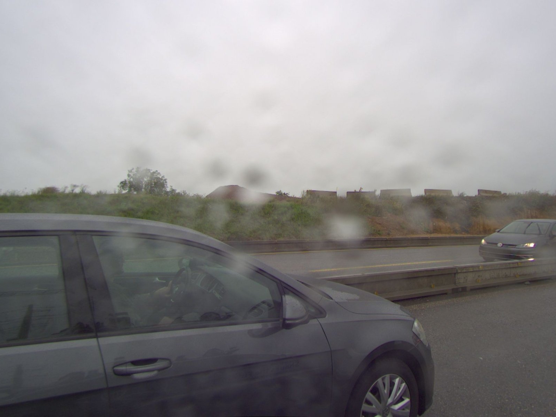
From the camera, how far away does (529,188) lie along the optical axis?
39691mm

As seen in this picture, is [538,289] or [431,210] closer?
[538,289]

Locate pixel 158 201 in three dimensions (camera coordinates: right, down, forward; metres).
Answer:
(-7.14, -0.44, 20.29)

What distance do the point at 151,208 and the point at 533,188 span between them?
41309mm

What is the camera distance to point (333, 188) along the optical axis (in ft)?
113

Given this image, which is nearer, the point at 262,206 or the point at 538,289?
the point at 538,289

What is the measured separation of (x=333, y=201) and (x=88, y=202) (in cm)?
1744

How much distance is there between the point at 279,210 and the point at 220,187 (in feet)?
54.4

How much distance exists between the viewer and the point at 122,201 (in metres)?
19.1

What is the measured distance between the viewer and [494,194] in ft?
125

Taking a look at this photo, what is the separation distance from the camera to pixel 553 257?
872cm

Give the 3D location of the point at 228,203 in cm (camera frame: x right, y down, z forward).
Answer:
(-332, -29, 2270)

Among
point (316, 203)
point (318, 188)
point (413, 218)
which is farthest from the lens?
point (318, 188)

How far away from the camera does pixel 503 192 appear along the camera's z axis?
38565 mm

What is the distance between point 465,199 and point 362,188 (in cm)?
1100

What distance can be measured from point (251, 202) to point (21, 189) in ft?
43.7

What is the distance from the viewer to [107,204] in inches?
723

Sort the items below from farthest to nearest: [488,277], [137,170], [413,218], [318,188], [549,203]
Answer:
[137,170]
[549,203]
[318,188]
[413,218]
[488,277]

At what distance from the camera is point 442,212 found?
34.4 metres

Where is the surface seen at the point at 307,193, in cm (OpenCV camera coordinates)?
(245, -122, 2862)

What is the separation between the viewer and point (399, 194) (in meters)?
35.0

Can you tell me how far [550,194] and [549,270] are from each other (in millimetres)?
39848

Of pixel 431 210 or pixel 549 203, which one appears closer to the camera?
pixel 431 210
